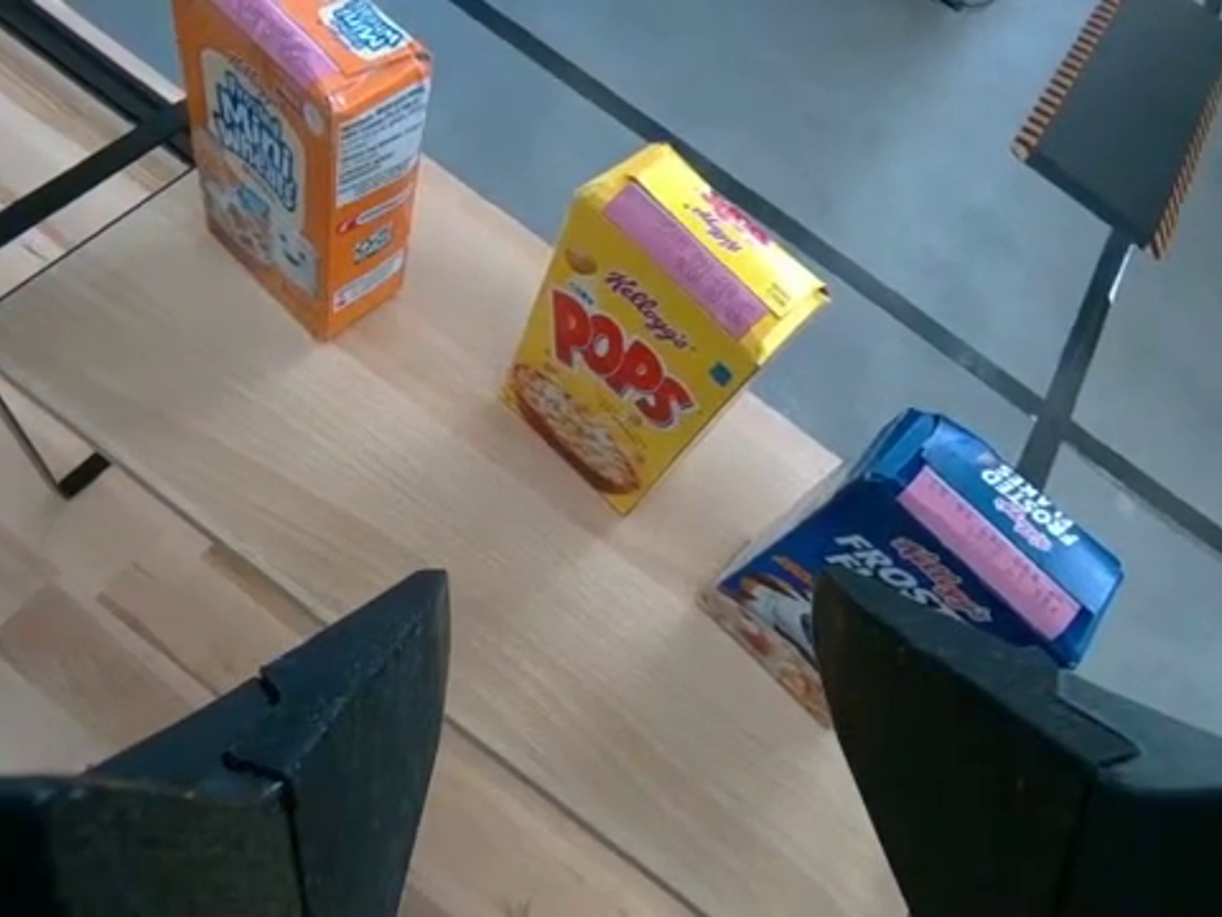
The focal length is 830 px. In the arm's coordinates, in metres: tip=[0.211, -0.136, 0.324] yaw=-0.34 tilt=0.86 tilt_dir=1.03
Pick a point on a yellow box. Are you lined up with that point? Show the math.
Yellow box: at (655, 322)
Going straight down, the gripper lands at: (426, 803)
Error right in the picture: about 0.039 m
Error up in the picture: about 0.118 m
Picture right, in the arm's axes = (cos(yaw), sin(yaw)) = (cos(-0.34), sin(-0.34)) = (0.943, -0.333)
Picture up, in the arm's axes = (-sin(yaw), cos(yaw)) = (0.333, 0.943)
Move = error right * picture right + error up * picture up = 0.039 * (0.943, -0.333) + 0.118 * (0.333, 0.943) = (0.076, 0.098) m
Goal = tip + move = (0.211, -0.136) + (0.076, 0.098) = (0.287, -0.038) m
Length of the move = sqrt(0.076^2 + 0.098^2) = 0.124 m
Lined up (within 0.02 m)? 0.124 >= 0.02, so no
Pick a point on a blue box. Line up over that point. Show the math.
Blue box: at (930, 561)
Going straight down, the gripper lands at: (426, 803)
Error right in the picture: about 0.112 m
Error up in the picture: about 0.045 m
Picture right, in the arm's axes = (cos(yaw), sin(yaw)) = (cos(-0.34), sin(-0.34)) = (0.943, -0.333)
Picture up, in the arm's axes = (-sin(yaw), cos(yaw)) = (0.333, 0.943)
Move = error right * picture right + error up * picture up = 0.112 * (0.943, -0.333) + 0.045 * (0.333, 0.943) = (0.121, 0.005) m
Goal = tip + move = (0.211, -0.136) + (0.121, 0.005) = (0.332, -0.131) m
Length of the move = sqrt(0.121^2 + 0.005^2) = 0.121 m
Lined up already (within 0.02 m)? 0.121 >= 0.02, so no
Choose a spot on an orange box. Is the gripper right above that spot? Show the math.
Orange box: at (299, 154)
Going straight down, the gripper lands at: (426, 803)
Error right in the picture: about -0.072 m
Error up in the picture: about 0.165 m
Picture right, in the arm's axes = (cos(yaw), sin(yaw)) = (cos(-0.34), sin(-0.34)) = (0.943, -0.333)
Picture up, in the arm's axes = (-sin(yaw), cos(yaw)) = (0.333, 0.943)
Move = error right * picture right + error up * picture up = -0.072 * (0.943, -0.333) + 0.165 * (0.333, 0.943) = (-0.013, 0.180) m
Goal = tip + move = (0.211, -0.136) + (-0.013, 0.180) = (0.198, 0.044) m
Length of the move = sqrt((-0.013)^2 + 0.180^2) = 0.180 m
Lined up (within 0.02 m)? 0.180 >= 0.02, so no
